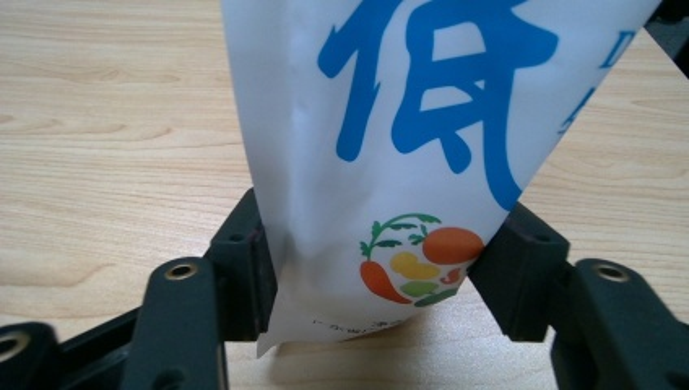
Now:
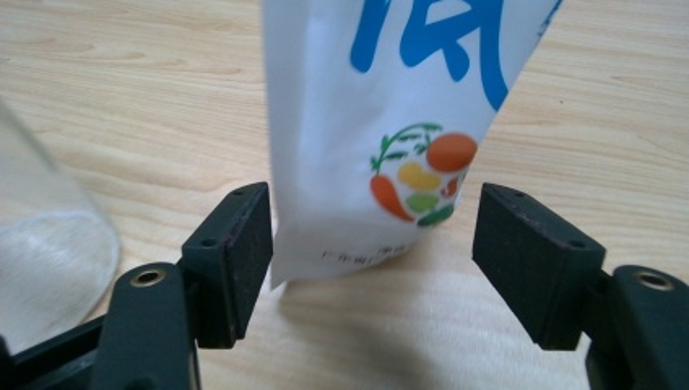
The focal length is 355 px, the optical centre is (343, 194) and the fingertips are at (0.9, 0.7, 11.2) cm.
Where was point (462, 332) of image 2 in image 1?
out of view
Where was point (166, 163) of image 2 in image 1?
[25, 254]
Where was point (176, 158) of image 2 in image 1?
[38, 246]
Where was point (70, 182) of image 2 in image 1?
out of view
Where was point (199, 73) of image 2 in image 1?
[75, 135]
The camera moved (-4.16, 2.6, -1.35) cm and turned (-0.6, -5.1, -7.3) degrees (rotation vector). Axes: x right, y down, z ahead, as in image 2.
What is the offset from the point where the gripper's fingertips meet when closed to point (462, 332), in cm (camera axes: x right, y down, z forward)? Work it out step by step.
Same point in image 1: out of view, so can't triangulate
Depth by eye: about 13.5 cm
Right of the camera = (x - centre x) * depth / focal length = (462 - 343) * 13.5 / 355 = 4.5 cm
Down from the camera = (y - centre y) * depth / focal length = (332 - 194) * 13.5 / 355 = 5.2 cm
Offset = (right, down, depth) - fingertips = (4.5, 5.2, 13.5) - (0.9, 0.7, 11.2) = (3.6, 4.5, 2.3) cm
If I closed now, would that point be between the fingertips? no
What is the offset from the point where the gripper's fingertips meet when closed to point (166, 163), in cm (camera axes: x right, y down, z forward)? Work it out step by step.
Same point in image 1: (25, 254)
Lens distortion: small
Corrected for the turn = (25, 254) rotated by (0.6, 5.1, 7.3) degrees = (74, 210)
Shift in x = 74 - 166 = -92 px
Pixels from centre = 74 - 343 = -269 px
Depth = (focal length * move right - pixels from centre * move ahead) / shift = (355 * (-4.16) - (-269) * (-1.35)) / (-92) = (-1476.8 - 363.15) / (-92) = -1839.95 / (-92) = 20.0 cm
Right of the camera = (x - centre x) * depth / focal length = (166 - 343) * 20.0 / 355 = -10.0 cm
Down from the camera = (y - centre y) * depth / focal length = (163 - 194) * 20.0 / 355 = -1.7 cm
Offset = (right, down, depth) - fingertips = (-10.0, -1.7, 20.0) - (0.9, 0.7, 11.2) = (-10.9, -2.4, 8.8) cm
If I closed now, would that point be between the fingertips? no
